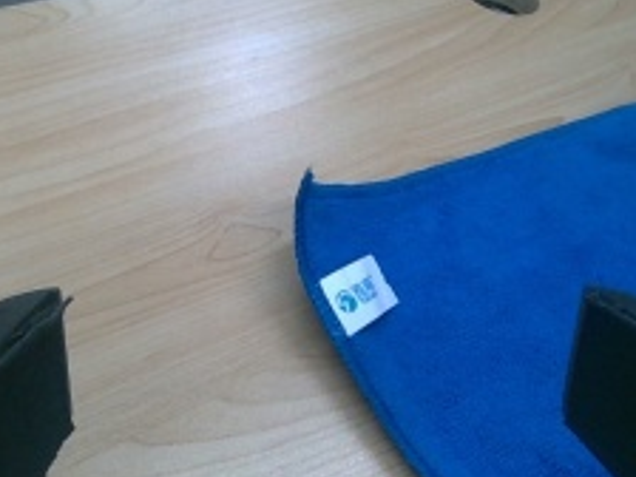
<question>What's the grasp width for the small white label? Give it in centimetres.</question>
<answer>1.9 centimetres</answer>
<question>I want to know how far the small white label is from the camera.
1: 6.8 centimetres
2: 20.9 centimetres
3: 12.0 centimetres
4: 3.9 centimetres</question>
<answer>2</answer>
